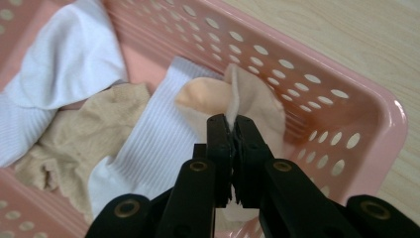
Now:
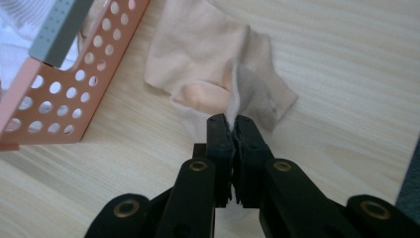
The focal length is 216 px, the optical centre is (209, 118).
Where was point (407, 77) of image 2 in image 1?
out of view
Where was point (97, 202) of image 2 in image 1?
out of view
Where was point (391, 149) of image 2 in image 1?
out of view
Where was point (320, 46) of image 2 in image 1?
out of view
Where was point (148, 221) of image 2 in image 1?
on the gripper
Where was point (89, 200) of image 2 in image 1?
out of view
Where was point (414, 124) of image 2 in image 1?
out of view
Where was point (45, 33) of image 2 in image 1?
out of view
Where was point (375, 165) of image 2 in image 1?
out of view
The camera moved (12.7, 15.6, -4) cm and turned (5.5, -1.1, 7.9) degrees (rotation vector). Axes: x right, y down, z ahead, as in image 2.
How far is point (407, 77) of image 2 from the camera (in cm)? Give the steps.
In image 1: out of view, so can't triangulate
Depth by eye ≈ 16.7 cm
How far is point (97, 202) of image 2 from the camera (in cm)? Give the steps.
In image 1: out of view, so can't triangulate
Depth by eye ≈ 18.9 cm
